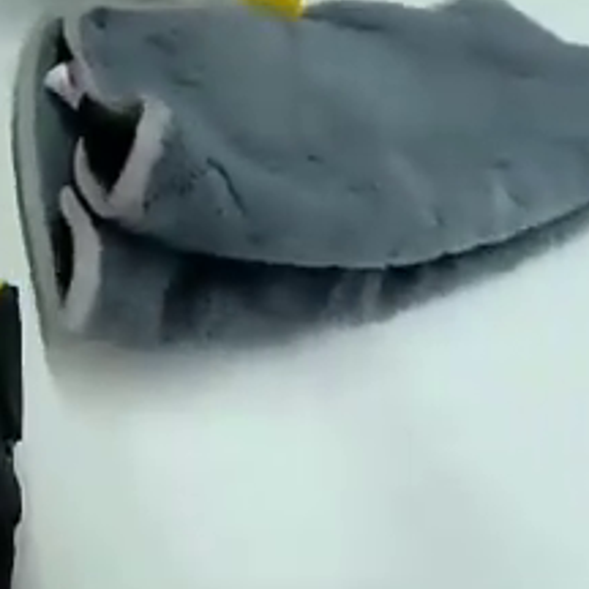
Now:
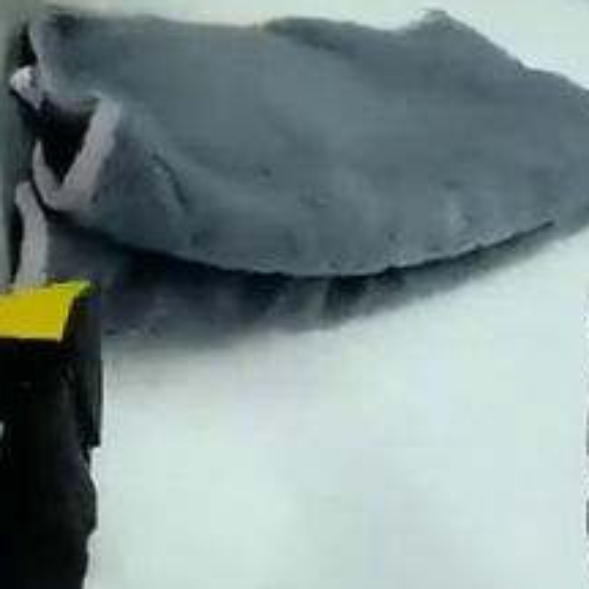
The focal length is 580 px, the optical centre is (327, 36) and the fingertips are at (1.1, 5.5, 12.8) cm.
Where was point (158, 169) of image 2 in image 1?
[212, 173]
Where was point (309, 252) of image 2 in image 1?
[363, 243]
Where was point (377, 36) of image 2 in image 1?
[414, 15]
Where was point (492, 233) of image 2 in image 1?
[541, 213]
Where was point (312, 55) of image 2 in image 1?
[351, 38]
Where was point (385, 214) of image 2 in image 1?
[435, 199]
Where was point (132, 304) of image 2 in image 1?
[187, 307]
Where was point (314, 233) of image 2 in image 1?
[367, 223]
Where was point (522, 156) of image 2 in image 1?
[565, 133]
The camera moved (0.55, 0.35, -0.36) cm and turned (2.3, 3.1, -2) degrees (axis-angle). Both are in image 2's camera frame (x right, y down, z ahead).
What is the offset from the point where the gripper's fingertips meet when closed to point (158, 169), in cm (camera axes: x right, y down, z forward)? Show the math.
Match in image 1: (212, 173)
Lens distortion: too large to triangulate
Estimated depth: about 16.7 cm
Right of the camera: about -5.1 cm
Down from the camera: about 4.0 cm
From the fingertips = (right, down, depth) - fingertips = (-5.1, 4.0, 16.7) - (1.1, 5.5, 12.8) = (-6.2, -1.5, 3.9) cm
Between the fingers? no
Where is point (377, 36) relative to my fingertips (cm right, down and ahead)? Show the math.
Match in image 1: (414, 15)
Lens distortion: small
Corrected for the turn = (414, 15) rotated by (-2.3, -3.1, 2) degrees = (382, 41)
Parallax in x = 382 - 377 = 5 px, too small to triangulate
Estimated depth: about 38.7 cm
Right of the camera = (x - centre x) * depth / focal length = (377 - 327) * 38.7 / 580 = 3.3 cm
Down from the camera = (y - centre y) * depth / focal length = (36 - 36) * 38.7 / 580 = 0.0 cm
From the fingertips = (right, down, depth) - fingertips = (3.3, 0.0, 38.7) - (1.1, 5.5, 12.8) = (2.2, -5.5, 25.9) cm
Between the fingers? no
